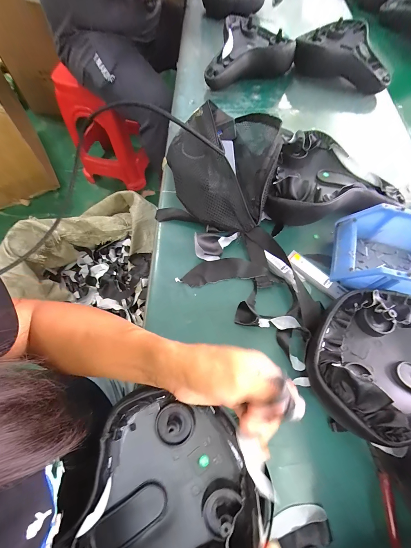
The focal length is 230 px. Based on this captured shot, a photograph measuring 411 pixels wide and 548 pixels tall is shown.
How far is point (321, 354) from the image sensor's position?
0.891 feet

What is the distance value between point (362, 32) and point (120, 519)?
107.9 centimetres

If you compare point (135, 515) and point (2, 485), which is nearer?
point (2, 485)

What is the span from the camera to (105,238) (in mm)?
805

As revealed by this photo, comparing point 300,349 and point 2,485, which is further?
point 300,349

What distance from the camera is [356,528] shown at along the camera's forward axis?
231 millimetres

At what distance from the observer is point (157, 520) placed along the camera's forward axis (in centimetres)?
20.0

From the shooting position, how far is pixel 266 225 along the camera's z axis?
1.368ft

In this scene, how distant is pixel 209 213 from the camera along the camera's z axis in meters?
0.39

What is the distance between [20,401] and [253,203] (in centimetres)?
36.2

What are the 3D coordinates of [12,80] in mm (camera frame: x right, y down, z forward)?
(-1450, -1434, 1851)

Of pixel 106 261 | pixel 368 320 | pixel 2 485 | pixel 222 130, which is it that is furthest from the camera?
pixel 106 261

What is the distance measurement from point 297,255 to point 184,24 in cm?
90.7

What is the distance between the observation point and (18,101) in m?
1.78

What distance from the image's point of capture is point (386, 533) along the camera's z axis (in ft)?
0.72

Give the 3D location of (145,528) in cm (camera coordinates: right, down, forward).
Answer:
(-5.7, 24.3, 19.8)

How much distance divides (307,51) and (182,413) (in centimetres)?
82.7

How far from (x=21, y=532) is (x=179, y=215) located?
383mm

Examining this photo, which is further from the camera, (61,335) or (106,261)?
(106,261)

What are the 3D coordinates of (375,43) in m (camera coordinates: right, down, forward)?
(0.562, -0.755, 0.804)

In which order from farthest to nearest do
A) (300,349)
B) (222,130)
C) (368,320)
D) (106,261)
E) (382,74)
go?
(106,261)
(382,74)
(222,130)
(300,349)
(368,320)

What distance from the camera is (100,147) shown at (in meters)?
1.64

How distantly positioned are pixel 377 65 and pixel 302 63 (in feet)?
0.58
